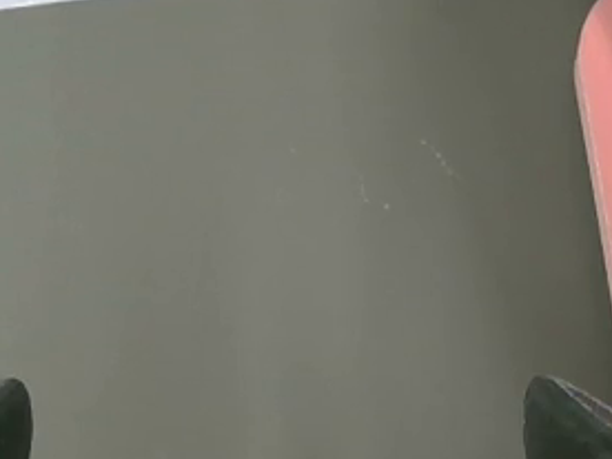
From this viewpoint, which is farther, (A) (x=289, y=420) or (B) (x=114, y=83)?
(B) (x=114, y=83)

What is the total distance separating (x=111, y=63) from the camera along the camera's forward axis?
57.6 cm

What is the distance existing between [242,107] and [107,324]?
162mm

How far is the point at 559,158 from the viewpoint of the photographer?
19.99 inches

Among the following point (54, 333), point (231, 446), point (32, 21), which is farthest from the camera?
point (32, 21)

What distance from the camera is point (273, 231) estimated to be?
499mm

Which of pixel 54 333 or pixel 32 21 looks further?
pixel 32 21

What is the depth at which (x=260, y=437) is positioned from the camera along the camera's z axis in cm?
43.8

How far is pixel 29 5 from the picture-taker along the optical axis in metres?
0.612

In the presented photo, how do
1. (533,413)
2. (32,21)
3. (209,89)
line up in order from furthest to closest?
(32,21), (209,89), (533,413)

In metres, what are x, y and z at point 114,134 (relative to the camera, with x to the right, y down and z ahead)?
(-0.120, -0.059, 0.546)

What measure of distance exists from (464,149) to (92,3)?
280 millimetres

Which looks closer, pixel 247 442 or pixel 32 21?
pixel 247 442

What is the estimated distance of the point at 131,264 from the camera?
1.630 feet

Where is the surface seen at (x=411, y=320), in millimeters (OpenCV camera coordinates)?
(56, 49, 464)

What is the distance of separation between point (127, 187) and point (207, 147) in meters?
0.054

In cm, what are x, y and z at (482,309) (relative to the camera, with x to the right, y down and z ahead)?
(9.4, 4.3, 46.3)

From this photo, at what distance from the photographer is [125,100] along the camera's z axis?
55.9cm

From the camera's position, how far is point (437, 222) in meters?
0.493

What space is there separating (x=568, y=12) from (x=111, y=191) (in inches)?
12.17

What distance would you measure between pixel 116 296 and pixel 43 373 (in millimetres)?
58

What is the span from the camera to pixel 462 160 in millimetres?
513

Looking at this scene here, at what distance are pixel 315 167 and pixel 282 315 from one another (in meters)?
0.098
